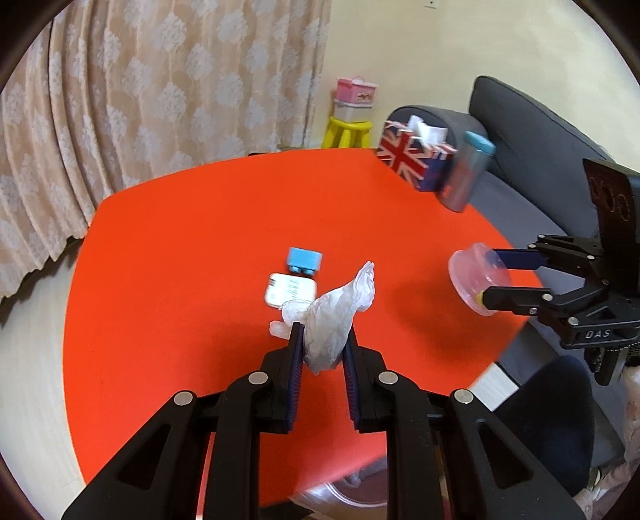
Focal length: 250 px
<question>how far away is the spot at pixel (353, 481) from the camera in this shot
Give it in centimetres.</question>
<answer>39.4 centimetres</answer>
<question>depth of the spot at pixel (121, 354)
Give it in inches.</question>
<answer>6.9 inches</answer>
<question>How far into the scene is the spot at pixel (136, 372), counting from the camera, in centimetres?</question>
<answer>17.1 centimetres</answer>
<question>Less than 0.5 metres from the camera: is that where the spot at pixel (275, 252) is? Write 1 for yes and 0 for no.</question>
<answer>1</answer>
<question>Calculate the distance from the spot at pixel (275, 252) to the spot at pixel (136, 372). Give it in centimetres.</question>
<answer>21.1 centimetres</answer>
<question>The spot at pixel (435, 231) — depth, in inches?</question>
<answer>14.7 inches</answer>
